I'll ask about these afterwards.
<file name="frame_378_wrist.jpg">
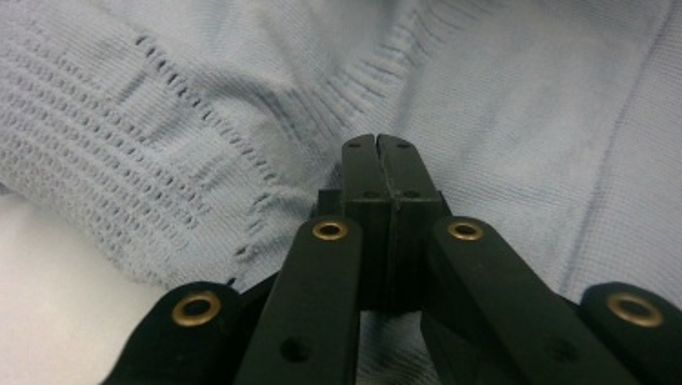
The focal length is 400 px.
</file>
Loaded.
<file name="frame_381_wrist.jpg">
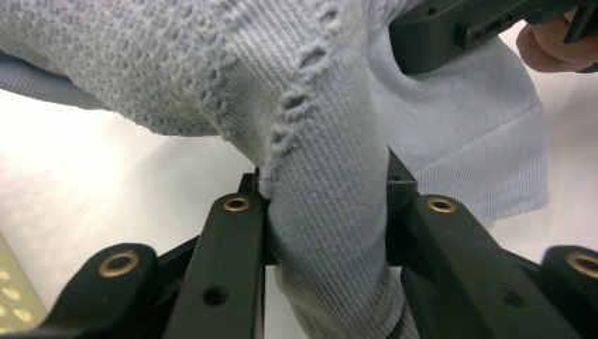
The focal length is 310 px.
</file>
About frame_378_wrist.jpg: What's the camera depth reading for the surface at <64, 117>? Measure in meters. 0.098 m.
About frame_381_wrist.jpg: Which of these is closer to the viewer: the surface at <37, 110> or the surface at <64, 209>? The surface at <64, 209>.
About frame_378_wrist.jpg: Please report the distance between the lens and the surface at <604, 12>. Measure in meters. 0.136 m.
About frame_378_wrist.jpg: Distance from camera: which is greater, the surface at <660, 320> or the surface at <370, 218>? The surface at <370, 218>.
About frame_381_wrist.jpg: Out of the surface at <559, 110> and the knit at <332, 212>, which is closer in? The knit at <332, 212>.
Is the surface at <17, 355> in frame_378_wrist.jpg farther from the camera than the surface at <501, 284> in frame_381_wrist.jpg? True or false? True.
